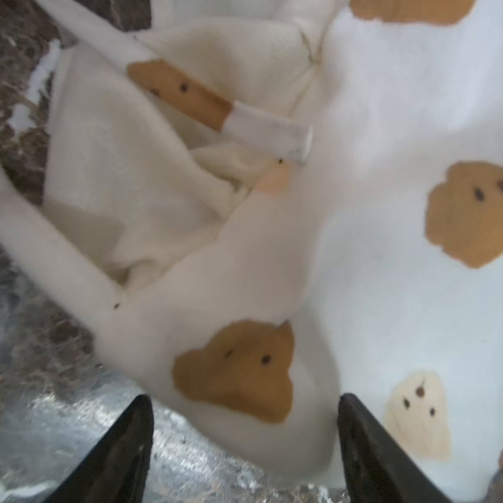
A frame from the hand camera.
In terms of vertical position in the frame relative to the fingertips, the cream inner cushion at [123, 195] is further up.
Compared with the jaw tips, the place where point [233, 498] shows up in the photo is lower.
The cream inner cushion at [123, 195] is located 3.1 in from the end effector's fingertips.
